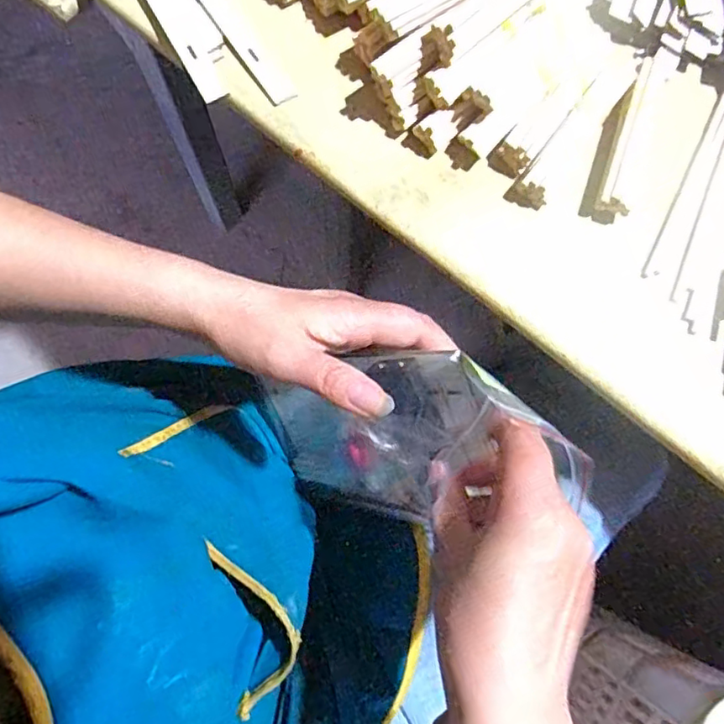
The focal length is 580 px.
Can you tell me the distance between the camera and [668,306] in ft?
1.124

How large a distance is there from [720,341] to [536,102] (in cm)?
17.7

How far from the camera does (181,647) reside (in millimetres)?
294

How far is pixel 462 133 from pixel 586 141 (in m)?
0.077

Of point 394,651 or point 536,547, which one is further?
point 394,651

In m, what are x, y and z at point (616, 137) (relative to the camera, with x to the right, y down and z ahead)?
(0.153, -0.135, 0.349)

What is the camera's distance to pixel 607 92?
351 millimetres

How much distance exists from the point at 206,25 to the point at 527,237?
0.783 ft

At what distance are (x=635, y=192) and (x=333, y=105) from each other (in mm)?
190

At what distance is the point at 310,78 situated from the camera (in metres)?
0.360

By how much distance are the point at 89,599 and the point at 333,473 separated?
206 millimetres

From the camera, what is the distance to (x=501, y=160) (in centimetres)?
35.0

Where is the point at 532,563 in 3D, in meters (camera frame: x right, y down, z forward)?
(0.074, 0.088, 0.252)

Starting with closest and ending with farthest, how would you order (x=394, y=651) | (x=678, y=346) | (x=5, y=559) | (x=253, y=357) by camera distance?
(x=5, y=559)
(x=253, y=357)
(x=678, y=346)
(x=394, y=651)

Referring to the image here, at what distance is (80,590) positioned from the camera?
25.2cm

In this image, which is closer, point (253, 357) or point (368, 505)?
point (253, 357)

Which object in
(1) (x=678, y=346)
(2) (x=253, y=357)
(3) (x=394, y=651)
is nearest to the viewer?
(2) (x=253, y=357)

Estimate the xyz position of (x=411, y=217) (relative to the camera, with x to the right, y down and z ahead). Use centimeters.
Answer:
(3.0, -8.7, 34.7)

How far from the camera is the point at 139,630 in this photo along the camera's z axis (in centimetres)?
27.5

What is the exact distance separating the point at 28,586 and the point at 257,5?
0.355 meters

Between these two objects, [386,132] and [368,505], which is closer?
[386,132]

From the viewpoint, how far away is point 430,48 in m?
0.328

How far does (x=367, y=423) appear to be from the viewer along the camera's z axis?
36.4cm
